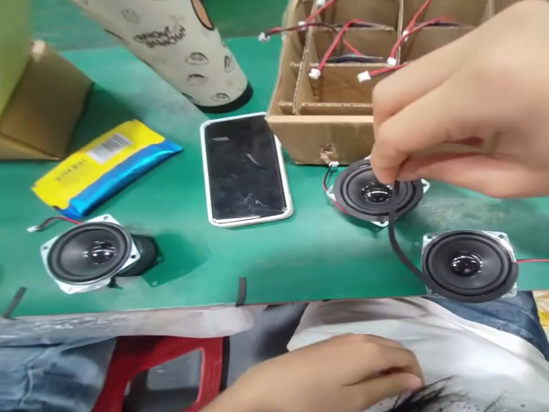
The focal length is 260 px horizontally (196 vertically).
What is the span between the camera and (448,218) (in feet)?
0.643

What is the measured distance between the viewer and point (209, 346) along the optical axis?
34.82 inches

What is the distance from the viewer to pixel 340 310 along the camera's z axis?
32.7 centimetres

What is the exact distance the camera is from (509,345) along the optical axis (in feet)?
0.701

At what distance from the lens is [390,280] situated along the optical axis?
0.648 ft

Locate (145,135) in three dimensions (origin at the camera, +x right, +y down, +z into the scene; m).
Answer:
(-0.116, -0.089, 0.339)

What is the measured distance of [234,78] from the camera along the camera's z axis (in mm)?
299

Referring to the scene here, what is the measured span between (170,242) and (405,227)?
0.216 meters

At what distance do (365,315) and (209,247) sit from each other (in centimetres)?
21.6

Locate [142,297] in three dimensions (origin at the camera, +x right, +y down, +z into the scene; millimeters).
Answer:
(-108, 108, 274)

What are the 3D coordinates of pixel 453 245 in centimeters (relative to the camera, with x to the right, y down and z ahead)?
(12.9, 3.7, 16.3)

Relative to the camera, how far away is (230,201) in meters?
0.268

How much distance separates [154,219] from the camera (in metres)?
0.306

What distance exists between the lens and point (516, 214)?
177 millimetres
